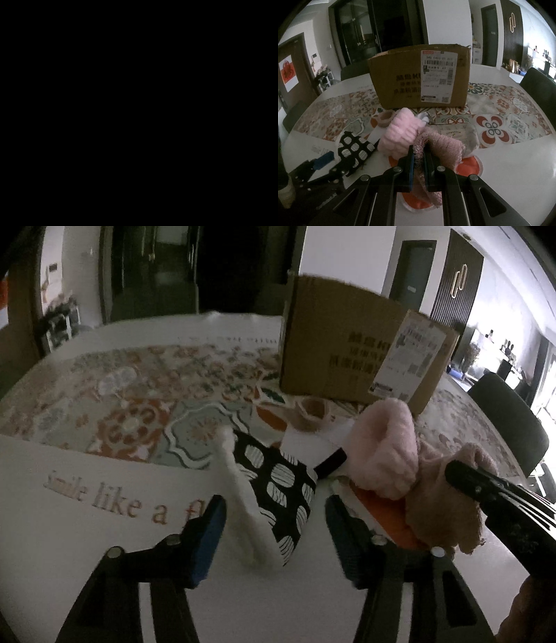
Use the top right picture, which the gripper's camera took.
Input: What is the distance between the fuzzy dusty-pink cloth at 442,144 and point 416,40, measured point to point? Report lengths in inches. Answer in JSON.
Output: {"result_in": 64.3}
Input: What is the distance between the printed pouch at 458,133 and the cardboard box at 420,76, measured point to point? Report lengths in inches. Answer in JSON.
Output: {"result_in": 5.6}
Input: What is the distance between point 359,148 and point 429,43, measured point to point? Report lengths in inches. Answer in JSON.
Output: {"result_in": 56.8}
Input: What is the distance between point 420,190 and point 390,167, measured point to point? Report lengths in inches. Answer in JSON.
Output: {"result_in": 3.3}
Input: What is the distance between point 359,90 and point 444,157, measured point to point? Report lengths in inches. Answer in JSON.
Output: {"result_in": 20.2}
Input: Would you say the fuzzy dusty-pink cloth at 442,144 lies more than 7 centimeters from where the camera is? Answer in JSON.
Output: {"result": true}
